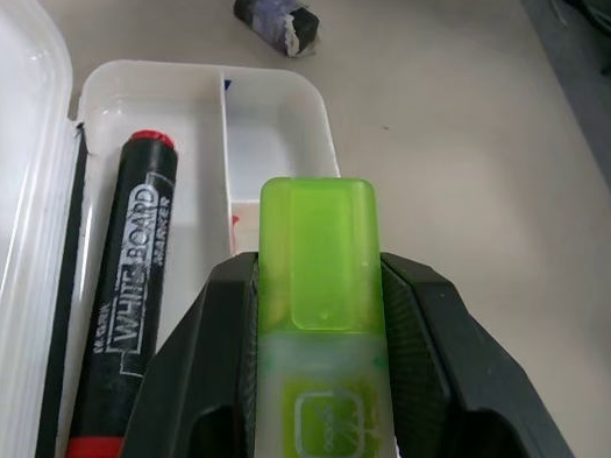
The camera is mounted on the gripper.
From this vantage point, how far off is the spot at (140, 346)? -> 118 millimetres.
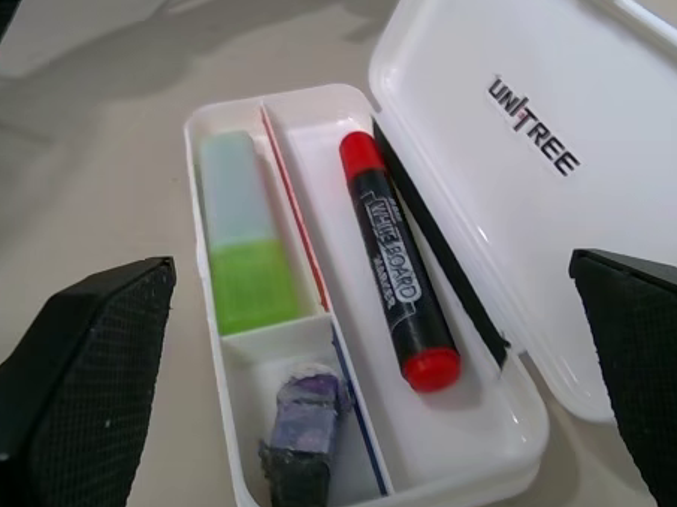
From this vantage point, how far off is the spot at (290, 268)? -> 193 millimetres.
